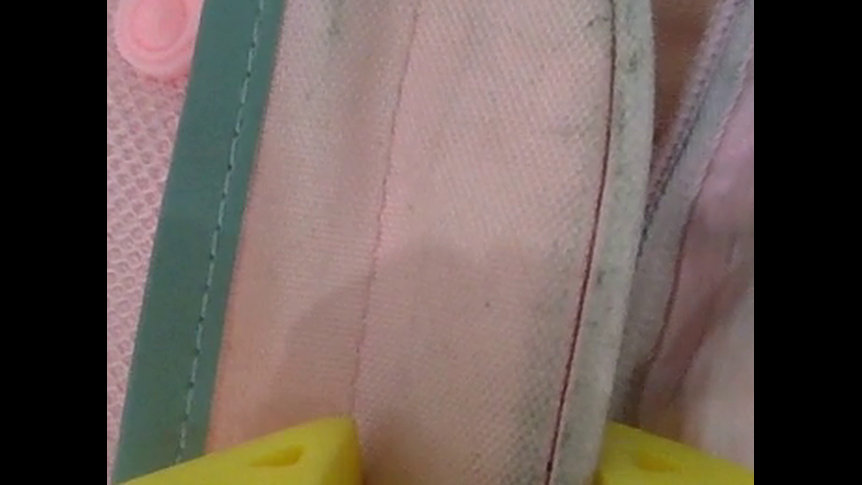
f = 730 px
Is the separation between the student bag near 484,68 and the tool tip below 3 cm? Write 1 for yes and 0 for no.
0

